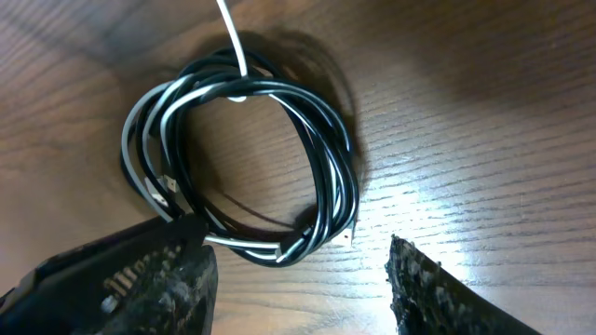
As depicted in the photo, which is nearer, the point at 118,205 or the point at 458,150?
the point at 458,150

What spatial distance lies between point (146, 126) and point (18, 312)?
0.375ft

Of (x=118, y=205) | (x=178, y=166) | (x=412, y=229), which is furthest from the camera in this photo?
(x=118, y=205)

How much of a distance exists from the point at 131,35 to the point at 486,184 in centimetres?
22.8

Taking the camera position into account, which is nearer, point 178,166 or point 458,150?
point 458,150

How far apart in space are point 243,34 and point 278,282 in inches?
6.44

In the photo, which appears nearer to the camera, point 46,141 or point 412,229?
point 412,229

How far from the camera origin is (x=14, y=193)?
34.4 cm

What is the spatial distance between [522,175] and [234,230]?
0.565 feet

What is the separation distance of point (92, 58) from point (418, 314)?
0.855 feet

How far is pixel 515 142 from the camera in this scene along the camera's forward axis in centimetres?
13.0

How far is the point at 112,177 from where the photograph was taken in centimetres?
25.7

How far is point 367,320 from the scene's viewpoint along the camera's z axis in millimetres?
193

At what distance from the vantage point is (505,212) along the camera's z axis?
14.0cm

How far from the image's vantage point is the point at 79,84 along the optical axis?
0.24 metres

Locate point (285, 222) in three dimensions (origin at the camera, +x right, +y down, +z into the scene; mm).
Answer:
(-6, 37, 195)

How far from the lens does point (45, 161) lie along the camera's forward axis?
294 mm

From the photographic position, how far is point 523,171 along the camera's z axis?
13.2cm

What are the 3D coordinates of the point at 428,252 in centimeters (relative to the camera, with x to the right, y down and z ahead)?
(7.2, 4.6, 16.1)

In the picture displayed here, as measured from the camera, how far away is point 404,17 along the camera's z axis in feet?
0.43

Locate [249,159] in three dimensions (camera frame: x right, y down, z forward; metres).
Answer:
(-0.029, -0.004, 0.192)

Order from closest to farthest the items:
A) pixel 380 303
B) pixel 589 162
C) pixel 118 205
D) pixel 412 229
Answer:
1. pixel 589 162
2. pixel 412 229
3. pixel 380 303
4. pixel 118 205
